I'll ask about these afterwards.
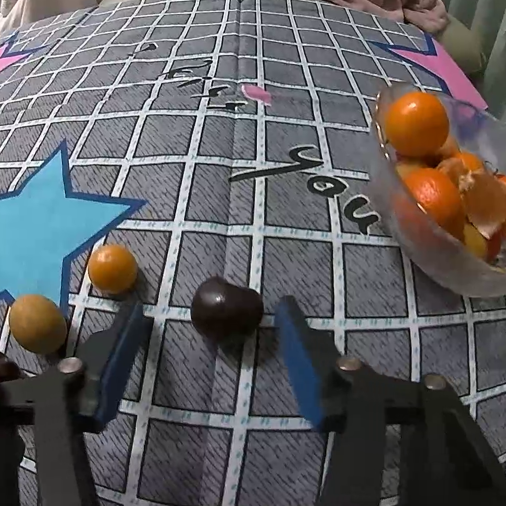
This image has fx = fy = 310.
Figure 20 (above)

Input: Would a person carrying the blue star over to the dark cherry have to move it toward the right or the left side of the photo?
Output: right
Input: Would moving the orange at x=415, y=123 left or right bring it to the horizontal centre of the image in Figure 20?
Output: left
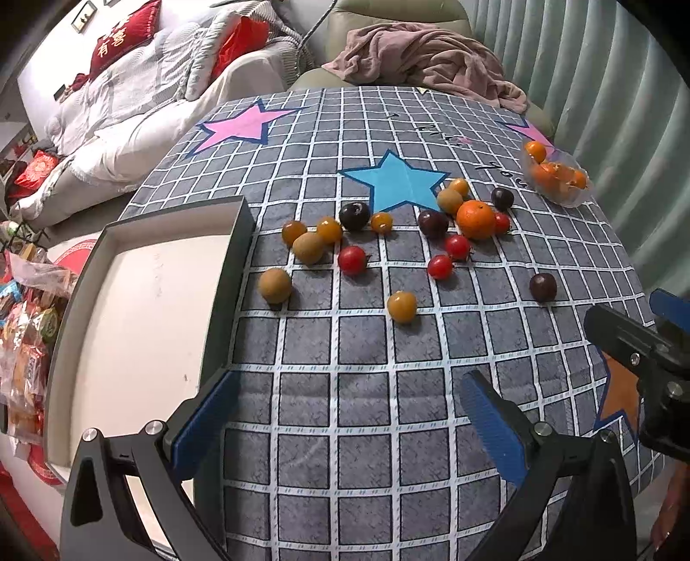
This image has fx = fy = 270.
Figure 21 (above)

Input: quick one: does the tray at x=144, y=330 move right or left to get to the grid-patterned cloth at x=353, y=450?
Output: right
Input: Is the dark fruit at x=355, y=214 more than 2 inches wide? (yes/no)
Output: no
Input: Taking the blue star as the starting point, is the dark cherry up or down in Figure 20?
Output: down
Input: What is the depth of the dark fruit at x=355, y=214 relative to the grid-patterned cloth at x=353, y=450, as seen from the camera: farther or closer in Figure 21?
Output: farther
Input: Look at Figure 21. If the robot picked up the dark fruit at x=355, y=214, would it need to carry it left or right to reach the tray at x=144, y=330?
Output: left
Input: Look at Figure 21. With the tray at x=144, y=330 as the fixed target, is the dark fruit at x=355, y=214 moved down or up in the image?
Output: down
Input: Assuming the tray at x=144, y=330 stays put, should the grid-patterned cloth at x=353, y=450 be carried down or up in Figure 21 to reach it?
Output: up
